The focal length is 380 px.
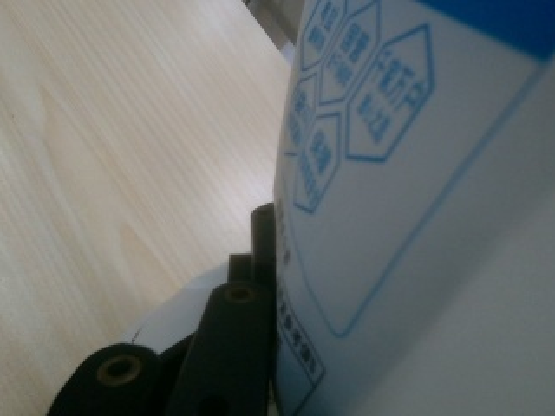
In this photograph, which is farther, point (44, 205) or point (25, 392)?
point (44, 205)

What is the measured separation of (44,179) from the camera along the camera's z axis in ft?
0.541

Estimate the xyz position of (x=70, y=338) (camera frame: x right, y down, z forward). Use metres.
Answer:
(-0.080, 0.050, 0.139)

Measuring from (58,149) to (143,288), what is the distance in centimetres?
8.0

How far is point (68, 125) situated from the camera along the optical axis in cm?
19.0

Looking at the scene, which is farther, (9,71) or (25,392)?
(9,71)

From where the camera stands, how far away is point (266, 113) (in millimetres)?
354

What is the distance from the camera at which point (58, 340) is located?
13.6 cm

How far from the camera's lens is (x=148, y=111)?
0.784ft

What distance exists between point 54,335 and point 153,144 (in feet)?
0.412

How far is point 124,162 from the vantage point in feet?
0.665

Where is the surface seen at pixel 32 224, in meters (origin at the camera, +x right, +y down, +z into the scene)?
(-0.103, 0.007, 0.151)

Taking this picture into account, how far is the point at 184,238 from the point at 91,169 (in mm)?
60

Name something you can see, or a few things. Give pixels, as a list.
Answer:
- white-blue packet [457,226]

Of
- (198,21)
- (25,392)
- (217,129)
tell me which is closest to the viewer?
(25,392)

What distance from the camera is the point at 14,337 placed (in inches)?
5.00

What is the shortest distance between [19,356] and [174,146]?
0.148 metres

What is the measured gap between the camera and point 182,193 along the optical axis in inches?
8.75
